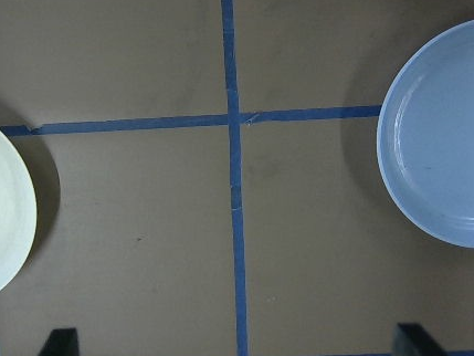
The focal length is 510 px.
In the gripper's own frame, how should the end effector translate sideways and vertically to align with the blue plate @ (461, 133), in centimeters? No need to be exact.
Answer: Right: 23 cm, up: 4 cm.
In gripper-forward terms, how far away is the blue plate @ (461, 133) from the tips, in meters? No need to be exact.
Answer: Approx. 0.31 m.
